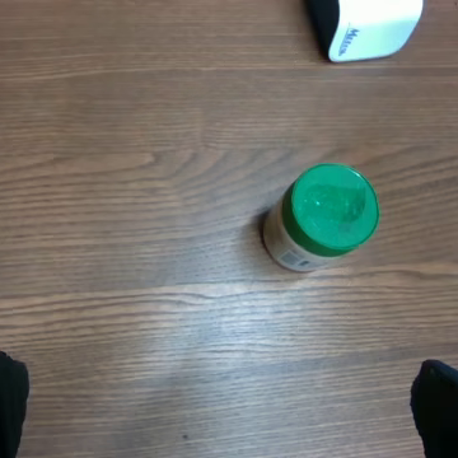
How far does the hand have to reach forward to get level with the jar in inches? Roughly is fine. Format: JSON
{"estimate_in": 7}
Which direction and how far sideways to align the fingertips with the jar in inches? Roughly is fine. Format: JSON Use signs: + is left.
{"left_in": -3}
